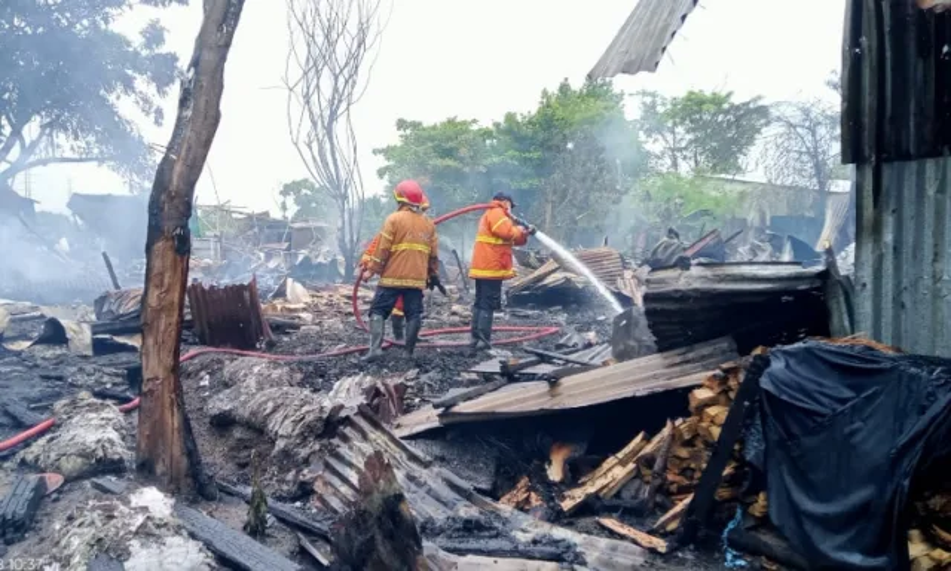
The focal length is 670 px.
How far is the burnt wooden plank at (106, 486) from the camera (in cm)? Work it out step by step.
Opposite edges: (90, 479), (127, 489)
Actual span: about 23.9 cm
Span in the image = sqrt((127 - 90)^2 + (489 - 479)^2) = 38 px
Depth = focal length * actual span / span in the image = 670 * 23.9 / 38 = 421.4 cm
